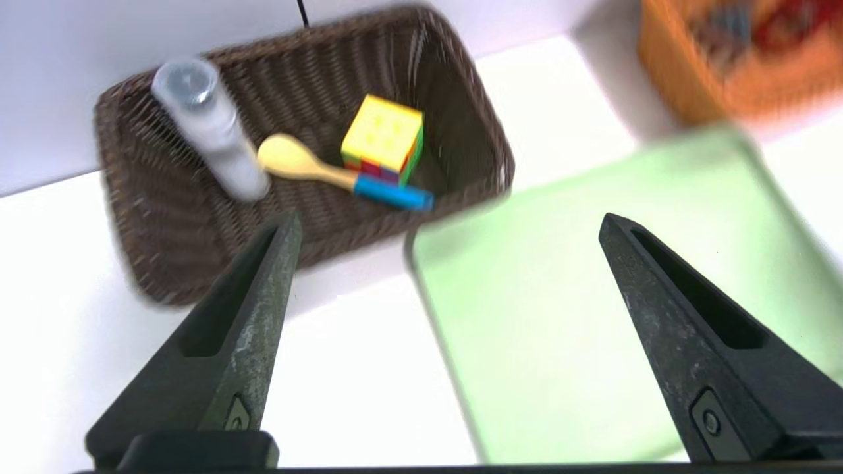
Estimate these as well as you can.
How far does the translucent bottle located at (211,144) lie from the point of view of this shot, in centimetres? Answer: Roughly 31.0cm.
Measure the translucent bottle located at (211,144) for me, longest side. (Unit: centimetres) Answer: 13.8cm.
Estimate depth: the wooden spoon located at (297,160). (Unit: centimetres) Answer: I'd estimate 42.2cm.
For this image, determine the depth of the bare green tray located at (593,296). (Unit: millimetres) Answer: Approximately 396mm.
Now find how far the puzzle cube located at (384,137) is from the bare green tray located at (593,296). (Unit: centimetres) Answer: Roughly 24.1cm in a straight line.
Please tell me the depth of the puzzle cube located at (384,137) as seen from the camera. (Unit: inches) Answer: Depth: 14.6in.
